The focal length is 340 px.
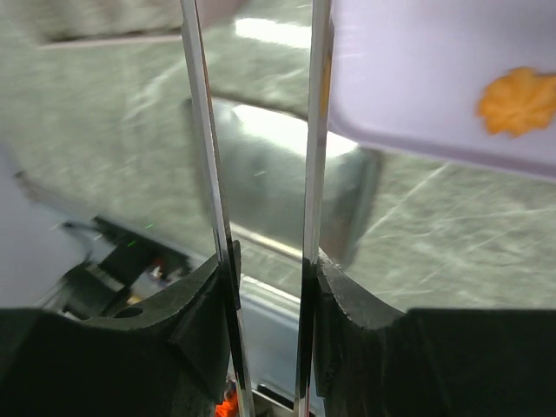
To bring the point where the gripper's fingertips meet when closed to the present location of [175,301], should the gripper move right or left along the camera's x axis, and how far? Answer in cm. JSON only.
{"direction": "left", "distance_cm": 2.1}

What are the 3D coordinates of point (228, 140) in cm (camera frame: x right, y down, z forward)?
(-5.5, -6.5, 33.5)

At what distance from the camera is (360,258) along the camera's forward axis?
0.366 meters

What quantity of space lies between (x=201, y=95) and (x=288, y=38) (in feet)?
0.605

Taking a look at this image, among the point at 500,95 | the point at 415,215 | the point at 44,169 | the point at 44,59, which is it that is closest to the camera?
the point at 500,95

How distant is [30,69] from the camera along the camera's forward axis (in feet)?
1.331

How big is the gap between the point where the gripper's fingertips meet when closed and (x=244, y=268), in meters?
0.356

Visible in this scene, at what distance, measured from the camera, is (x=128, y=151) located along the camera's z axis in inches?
16.89

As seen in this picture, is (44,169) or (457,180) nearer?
(457,180)

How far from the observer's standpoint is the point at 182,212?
18.42 inches

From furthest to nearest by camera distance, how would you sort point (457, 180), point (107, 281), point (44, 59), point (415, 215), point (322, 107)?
point (107, 281), point (44, 59), point (415, 215), point (457, 180), point (322, 107)

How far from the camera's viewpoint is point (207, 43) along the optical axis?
27.5 centimetres

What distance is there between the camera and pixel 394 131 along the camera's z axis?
0.821 ft

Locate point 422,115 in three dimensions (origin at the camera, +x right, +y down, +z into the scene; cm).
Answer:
(9.5, -6.3, 23.4)

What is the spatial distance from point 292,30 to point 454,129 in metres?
0.131

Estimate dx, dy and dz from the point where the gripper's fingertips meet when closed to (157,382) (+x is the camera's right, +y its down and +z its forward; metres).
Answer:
(-0.017, 0.012, -0.091)

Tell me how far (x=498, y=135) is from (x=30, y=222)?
2.703 feet

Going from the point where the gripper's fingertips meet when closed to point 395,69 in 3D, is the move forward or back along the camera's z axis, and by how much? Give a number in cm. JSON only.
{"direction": "forward", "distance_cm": 7.4}

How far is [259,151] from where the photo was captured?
32.7 cm

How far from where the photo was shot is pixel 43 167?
57.5cm

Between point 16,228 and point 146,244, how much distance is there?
324 millimetres

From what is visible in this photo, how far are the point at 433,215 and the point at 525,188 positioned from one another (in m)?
0.068

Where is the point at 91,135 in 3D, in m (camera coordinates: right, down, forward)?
(-0.251, -0.092, 0.442)

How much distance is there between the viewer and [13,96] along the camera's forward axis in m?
0.464

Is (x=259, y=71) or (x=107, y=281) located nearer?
(x=259, y=71)

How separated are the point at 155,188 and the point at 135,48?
192mm

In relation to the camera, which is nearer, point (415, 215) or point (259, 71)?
point (259, 71)
